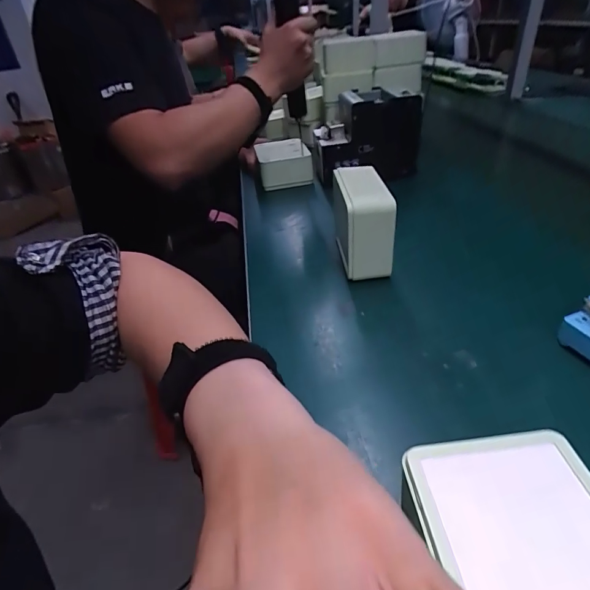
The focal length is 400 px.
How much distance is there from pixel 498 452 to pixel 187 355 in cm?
19.8

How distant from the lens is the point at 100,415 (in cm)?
131.1

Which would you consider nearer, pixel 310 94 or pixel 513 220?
pixel 310 94

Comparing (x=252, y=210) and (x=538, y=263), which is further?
(x=538, y=263)

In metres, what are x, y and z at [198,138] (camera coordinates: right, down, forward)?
(-0.147, -0.239, 0.610)

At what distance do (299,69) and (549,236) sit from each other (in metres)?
1.049

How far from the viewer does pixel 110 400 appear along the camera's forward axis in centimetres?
130.3

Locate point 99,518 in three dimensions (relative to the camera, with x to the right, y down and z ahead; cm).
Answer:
(-63.7, 72.8, 130.5)

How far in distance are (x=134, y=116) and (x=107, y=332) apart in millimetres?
422

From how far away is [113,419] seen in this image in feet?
4.320

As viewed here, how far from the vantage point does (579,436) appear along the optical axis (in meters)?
0.325

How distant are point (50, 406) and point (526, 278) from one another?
1.627 metres

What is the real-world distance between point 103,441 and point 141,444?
0.124 meters

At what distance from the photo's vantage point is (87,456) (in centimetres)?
132.4

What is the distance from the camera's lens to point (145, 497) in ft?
4.374

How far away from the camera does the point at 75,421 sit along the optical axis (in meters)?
1.309

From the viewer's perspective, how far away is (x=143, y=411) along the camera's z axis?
131.9cm

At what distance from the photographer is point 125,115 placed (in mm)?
570

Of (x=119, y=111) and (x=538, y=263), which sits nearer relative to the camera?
(x=119, y=111)

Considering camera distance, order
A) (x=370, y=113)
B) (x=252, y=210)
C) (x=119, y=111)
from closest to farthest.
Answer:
(x=119, y=111), (x=370, y=113), (x=252, y=210)

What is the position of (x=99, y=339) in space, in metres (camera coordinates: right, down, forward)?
(-0.129, 0.029, 0.265)

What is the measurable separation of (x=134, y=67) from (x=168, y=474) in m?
1.204

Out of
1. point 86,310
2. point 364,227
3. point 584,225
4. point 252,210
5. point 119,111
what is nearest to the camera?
point 86,310
